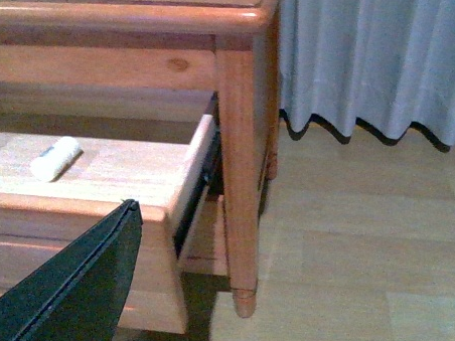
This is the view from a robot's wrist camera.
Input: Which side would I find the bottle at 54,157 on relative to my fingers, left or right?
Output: left
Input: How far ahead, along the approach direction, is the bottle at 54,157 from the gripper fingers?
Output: 288 mm
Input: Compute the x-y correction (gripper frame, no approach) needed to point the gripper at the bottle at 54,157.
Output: left 246 mm, then down 182 mm
